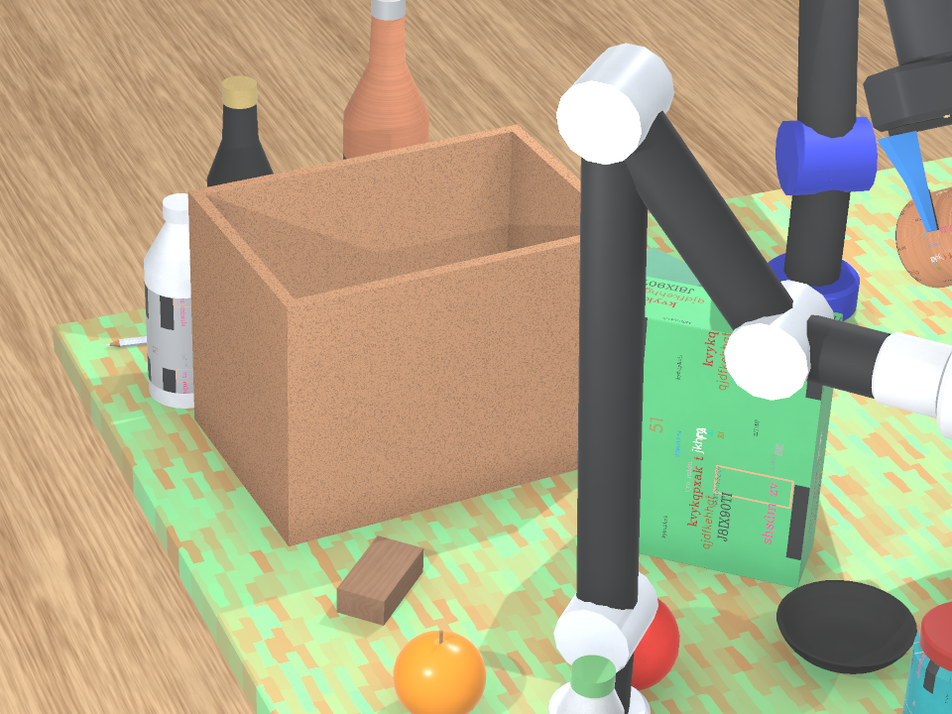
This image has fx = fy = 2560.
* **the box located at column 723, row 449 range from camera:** 1.96 meters
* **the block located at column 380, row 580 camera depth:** 1.95 meters
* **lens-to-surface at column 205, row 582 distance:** 1.98 meters
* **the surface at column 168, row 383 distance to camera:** 2.18 meters
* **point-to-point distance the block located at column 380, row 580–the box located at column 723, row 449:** 0.28 meters
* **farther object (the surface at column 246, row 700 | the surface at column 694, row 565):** the surface at column 246, row 700
